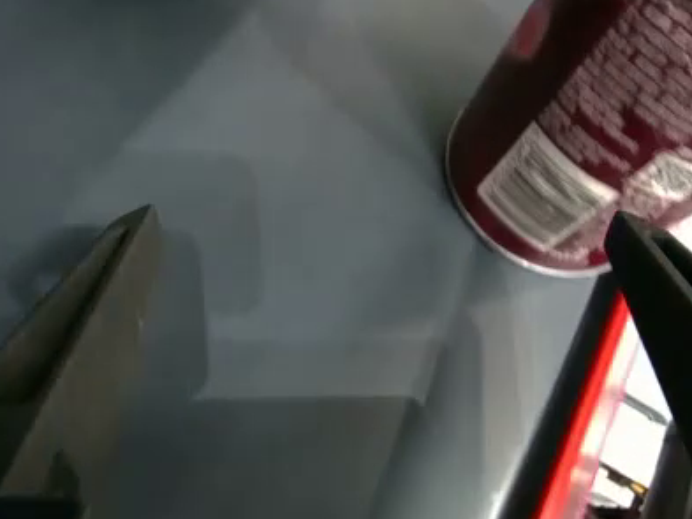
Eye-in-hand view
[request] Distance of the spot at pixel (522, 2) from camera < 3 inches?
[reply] No
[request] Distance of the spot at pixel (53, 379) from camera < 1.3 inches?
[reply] No
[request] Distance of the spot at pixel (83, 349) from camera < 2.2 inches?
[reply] No
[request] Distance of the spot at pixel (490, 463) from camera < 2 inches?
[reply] No
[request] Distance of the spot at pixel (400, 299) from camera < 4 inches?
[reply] No
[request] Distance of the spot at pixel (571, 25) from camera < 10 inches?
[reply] Yes
